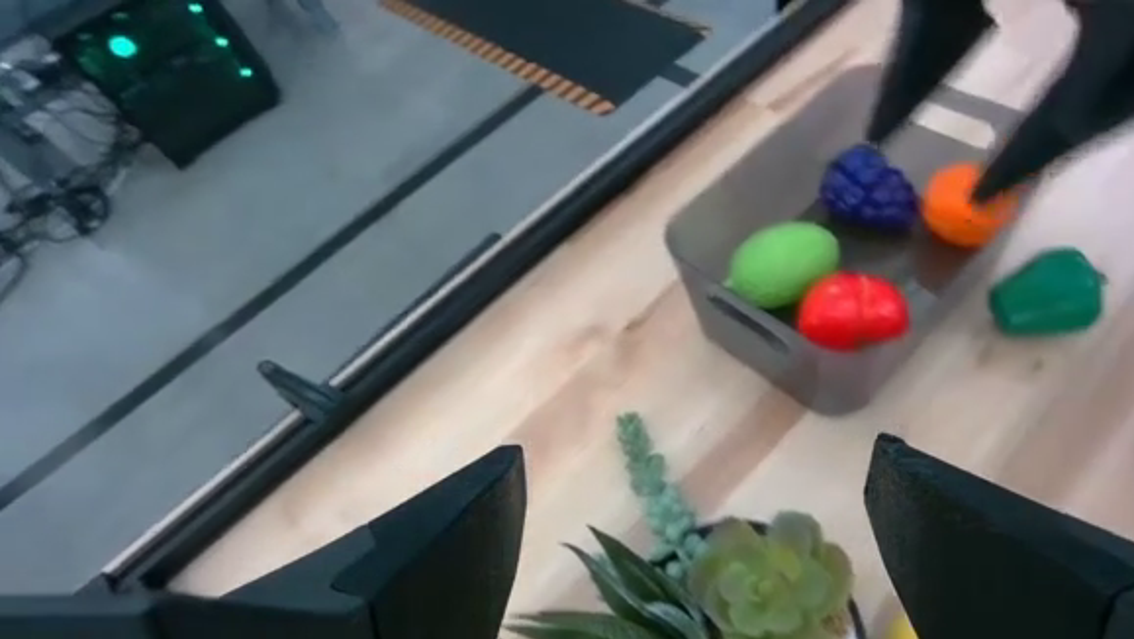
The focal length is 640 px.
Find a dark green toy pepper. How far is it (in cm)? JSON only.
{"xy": [1046, 291], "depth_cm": 34.0}
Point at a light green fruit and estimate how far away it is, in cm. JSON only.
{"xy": [786, 263], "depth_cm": 38.1}
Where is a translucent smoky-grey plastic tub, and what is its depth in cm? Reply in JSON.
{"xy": [755, 322], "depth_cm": 35.0}
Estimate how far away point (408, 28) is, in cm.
255.1
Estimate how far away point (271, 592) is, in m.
0.059
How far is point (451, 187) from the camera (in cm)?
193.2
